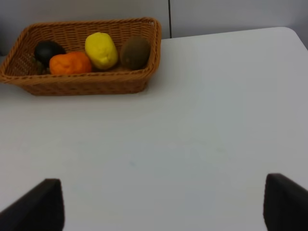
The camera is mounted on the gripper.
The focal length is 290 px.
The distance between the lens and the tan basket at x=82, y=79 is 19.2 inches.
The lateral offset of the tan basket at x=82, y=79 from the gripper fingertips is 4.8 inches left.
